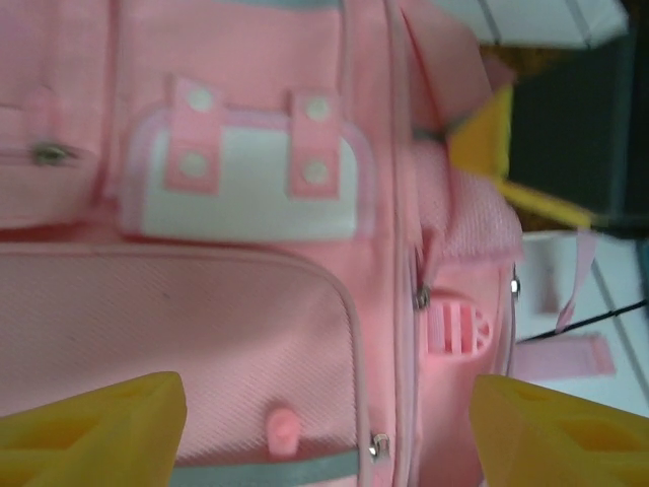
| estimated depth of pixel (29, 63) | 19 centimetres |
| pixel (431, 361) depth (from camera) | 21 centimetres |
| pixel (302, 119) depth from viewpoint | 21 centimetres |
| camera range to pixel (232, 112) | 20 centimetres |
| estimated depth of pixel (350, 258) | 20 centimetres |
